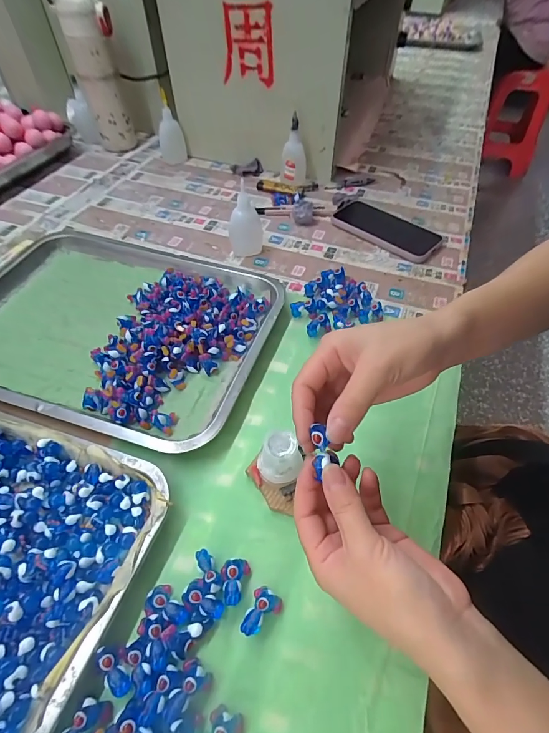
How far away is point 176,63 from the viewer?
689 millimetres

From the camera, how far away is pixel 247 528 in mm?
290

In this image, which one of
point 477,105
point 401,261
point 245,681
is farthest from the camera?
point 477,105

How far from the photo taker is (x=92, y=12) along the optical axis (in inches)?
26.50

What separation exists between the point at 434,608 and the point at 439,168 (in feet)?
2.591

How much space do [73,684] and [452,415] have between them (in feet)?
1.179

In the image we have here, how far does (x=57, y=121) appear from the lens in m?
0.764

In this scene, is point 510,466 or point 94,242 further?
point 94,242

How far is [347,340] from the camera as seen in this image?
0.787 ft

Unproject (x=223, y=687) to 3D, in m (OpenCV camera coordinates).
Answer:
(-0.033, 0.211, 0.221)

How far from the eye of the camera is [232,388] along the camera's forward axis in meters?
0.361

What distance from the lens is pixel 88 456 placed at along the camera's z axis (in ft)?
1.032

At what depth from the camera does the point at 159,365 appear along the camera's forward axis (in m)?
0.399

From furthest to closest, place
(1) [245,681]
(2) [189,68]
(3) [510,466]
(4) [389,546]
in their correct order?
(2) [189,68] > (3) [510,466] > (1) [245,681] > (4) [389,546]

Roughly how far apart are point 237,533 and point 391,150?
81.8cm

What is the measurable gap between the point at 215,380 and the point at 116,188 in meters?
0.484

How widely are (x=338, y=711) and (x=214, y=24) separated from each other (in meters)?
0.864

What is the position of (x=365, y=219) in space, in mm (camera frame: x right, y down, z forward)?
(142, -222, 594)

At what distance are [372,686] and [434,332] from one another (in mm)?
235

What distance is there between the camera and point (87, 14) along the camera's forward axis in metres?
0.669

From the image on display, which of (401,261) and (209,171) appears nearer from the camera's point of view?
(401,261)

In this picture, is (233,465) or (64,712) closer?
(64,712)

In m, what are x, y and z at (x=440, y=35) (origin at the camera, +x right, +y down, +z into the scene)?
(0.576, -1.125, 1.381)
